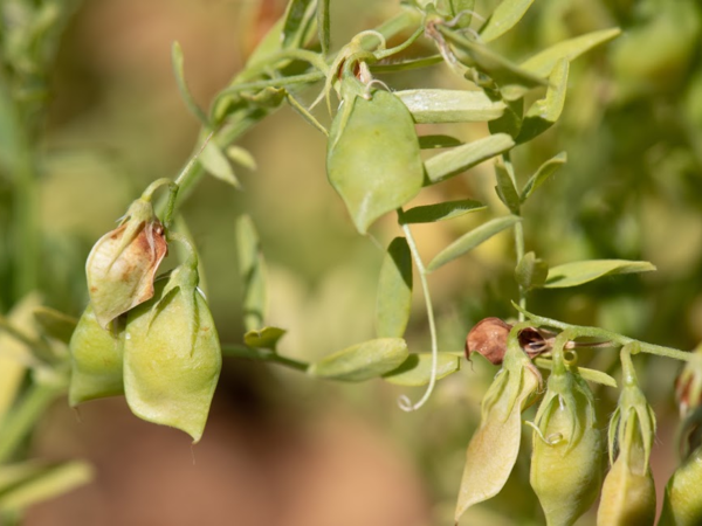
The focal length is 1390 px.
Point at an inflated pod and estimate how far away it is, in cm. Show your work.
Position in the image: (173, 354)
Endpoints: (171, 424), (178, 268)
Size in pixels = sqrt((178 - 171)**2 + (424 - 268)**2) = 156 px
True size ~ 1.4 cm
Distance = focal length * true size / size in pixels = 1390 * 1.4 / 156 = 12.5 cm
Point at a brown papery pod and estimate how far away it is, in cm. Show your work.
Position in the image: (125, 263)
Endpoints: (100, 324), (150, 202)
Size in pixels = sqrt((150 - 100)**2 + (324 - 202)**2) = 132 px
True size ~ 1.1 cm
Distance = focal length * true size / size in pixels = 1390 * 1.1 / 132 = 11.6 cm
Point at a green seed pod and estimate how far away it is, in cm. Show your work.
Position in the image: (500, 427)
Endpoints: (458, 518), (523, 324)
Size in pixels = sqrt((523 - 458)**2 + (518 - 324)**2) = 205 px
True size ~ 1.8 cm
Distance = focal length * true size / size in pixels = 1390 * 1.8 / 205 = 12.2 cm
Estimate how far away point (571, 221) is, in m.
0.18
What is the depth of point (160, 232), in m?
0.12
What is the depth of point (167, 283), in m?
0.12
